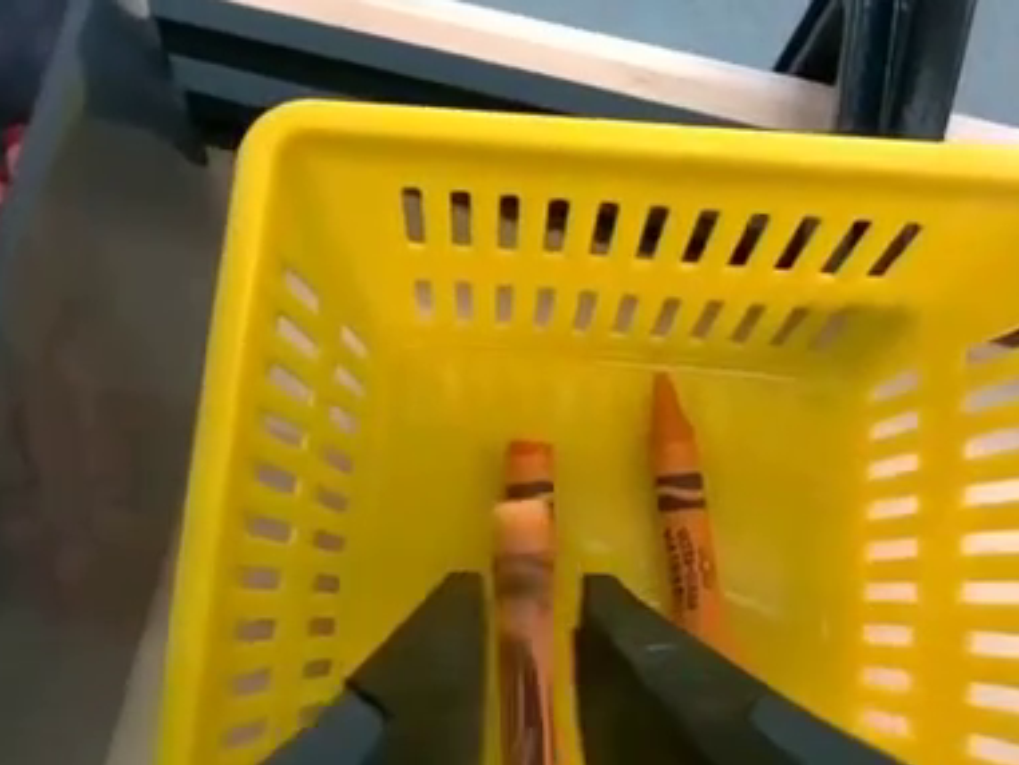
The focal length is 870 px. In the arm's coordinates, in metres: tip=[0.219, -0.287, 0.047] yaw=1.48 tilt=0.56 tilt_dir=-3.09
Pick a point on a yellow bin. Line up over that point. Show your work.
Yellow bin: pixel (950, 536)
Going straight down, the gripper lands at: (546, 625)
Error right in the picture ≈ 0.062 m
Error up in the picture ≈ 0.014 m
Picture right, in the arm's axes = (cos(yaw), sin(yaw)) = (cos(1.48), sin(1.48)) = (0.091, 0.996)
Picture up, in the arm's axes = (-sin(yaw), cos(yaw)) = (-0.996, 0.091)
Move = error right * picture right + error up * picture up = 0.062 * (0.091, 0.996) + 0.014 * (-0.996, 0.091) = (-0.008, 0.063) m
Goal = tip + move = (0.219, -0.287) + (-0.008, 0.063) = (0.211, -0.224) m
Length of the move = sqrt((-0.008)^2 + 0.063^2) = 0.064 m
Lined up to begin with (within 0.02 m)? 0.064 >= 0.02, so no
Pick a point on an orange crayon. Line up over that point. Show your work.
Orange crayon: pixel (525, 579)
Going straight down, the gripper lands at: (546, 625)
Error right in the picture ≈ -0.003 m
Error up in the picture ≈ 0.007 m
Picture right, in the arm's axes = (cos(yaw), sin(yaw)) = (cos(1.48), sin(1.48)) = (0.091, 0.996)
Picture up, in the arm's axes = (-sin(yaw), cos(yaw)) = (-0.996, 0.091)
Move = error right * picture right + error up * picture up = -0.003 * (0.091, 0.996) + 0.007 * (-0.996, 0.091) = (-0.007, -0.002) m
Goal = tip + move = (0.219, -0.287) + (-0.007, -0.002) = (0.212, -0.289) m
Length of the move = sqrt((-0.007)^2 + (-0.002)^2) = 0.007 m
Lined up to begin with (within 0.02 m)? 0.007 < 0.02, so yes
